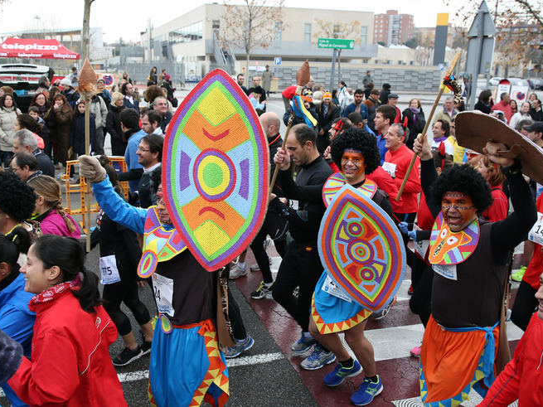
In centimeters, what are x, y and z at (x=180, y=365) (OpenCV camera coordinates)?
(-53, 93, 274)

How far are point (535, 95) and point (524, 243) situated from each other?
8.00 metres

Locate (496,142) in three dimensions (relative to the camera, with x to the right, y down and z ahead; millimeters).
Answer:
(1107, -301, 2368)

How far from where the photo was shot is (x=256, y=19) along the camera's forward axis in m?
50.3

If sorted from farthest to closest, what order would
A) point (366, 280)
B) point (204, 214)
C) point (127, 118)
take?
point (127, 118) > point (366, 280) > point (204, 214)

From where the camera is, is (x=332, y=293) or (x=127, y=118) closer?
(x=332, y=293)

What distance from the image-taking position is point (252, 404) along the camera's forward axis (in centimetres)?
347

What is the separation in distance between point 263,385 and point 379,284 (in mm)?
1293

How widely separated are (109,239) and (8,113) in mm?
7308

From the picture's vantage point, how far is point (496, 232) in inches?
106

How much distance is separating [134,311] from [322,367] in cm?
162

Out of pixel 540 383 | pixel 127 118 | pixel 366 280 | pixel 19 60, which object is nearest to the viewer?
pixel 540 383

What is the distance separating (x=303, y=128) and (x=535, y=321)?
2.31 metres

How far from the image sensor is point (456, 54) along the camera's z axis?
3.74 metres

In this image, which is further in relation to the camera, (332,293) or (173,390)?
(332,293)

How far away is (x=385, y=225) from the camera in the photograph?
3001 millimetres

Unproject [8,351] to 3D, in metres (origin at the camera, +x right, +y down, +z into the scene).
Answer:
(-0.93, 0.52, 1.67)

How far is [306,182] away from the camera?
12.8 ft

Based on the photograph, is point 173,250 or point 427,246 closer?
point 173,250

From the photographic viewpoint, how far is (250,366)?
3.95 m

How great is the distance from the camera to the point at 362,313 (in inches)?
130

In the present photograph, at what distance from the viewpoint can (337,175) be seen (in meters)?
3.65

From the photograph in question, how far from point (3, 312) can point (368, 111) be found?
34.6 feet
